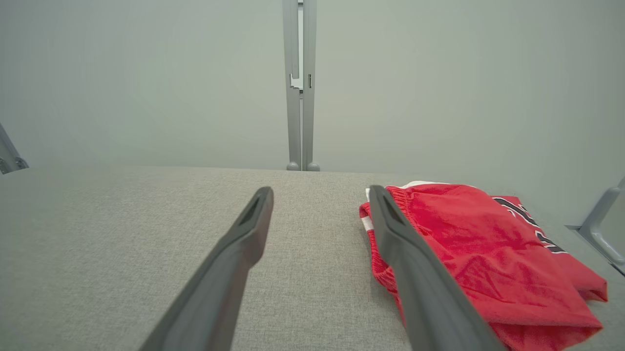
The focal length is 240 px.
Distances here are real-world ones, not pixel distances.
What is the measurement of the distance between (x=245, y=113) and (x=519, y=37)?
0.734 m

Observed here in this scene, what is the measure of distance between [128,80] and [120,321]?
2.302 feet

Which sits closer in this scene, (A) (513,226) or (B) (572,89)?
(A) (513,226)

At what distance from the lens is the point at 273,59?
62.7 centimetres

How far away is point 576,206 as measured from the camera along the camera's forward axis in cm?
78.4

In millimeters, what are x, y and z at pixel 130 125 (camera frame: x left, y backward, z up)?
(562, -731, 154)

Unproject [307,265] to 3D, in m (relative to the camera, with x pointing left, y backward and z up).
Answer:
(0.004, -0.262, -0.099)

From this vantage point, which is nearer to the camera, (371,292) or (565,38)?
(371,292)

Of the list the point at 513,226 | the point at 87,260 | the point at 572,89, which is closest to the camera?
the point at 513,226

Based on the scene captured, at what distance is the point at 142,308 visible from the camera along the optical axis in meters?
0.218

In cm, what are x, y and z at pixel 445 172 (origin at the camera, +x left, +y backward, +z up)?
(-42.2, -75.2, 0.7)

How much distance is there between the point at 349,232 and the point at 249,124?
1.709ft

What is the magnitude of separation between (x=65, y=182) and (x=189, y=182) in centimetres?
23.0

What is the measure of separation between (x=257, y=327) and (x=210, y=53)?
0.654 metres

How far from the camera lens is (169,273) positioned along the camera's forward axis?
0.822 ft

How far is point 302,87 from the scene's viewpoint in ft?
2.167

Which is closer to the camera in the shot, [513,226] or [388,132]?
[513,226]

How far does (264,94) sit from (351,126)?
26.5cm

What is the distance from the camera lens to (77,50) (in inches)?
24.74

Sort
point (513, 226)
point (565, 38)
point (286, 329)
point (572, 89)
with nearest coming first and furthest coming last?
point (286, 329) → point (513, 226) → point (565, 38) → point (572, 89)

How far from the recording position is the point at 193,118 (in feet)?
2.332

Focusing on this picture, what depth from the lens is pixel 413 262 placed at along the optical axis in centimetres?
7.1

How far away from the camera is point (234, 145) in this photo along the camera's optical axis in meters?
0.750
